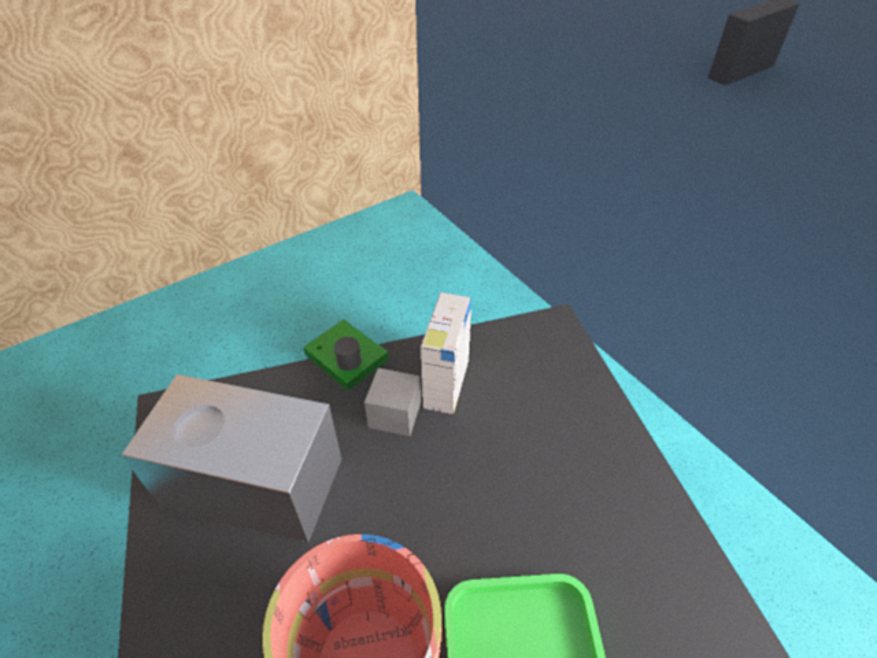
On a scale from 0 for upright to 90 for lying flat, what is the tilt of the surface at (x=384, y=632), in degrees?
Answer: Roughly 90°.
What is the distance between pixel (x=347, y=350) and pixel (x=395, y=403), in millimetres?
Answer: Roughly 77 mm.
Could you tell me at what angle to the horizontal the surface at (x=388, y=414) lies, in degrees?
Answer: Roughly 89°.
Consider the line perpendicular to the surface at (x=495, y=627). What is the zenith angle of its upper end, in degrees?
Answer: Roughly 0°.
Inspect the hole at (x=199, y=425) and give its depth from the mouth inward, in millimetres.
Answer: Roughly 5 mm.
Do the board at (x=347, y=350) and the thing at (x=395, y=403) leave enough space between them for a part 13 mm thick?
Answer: Yes.
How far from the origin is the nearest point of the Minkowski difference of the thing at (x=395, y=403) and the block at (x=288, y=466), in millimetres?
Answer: Roughly 37 mm.
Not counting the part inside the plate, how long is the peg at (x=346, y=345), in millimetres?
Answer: Roughly 22 mm.
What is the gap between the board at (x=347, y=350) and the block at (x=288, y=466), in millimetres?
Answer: Roughly 69 mm.
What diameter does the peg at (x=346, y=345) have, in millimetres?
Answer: Roughly 23 mm.
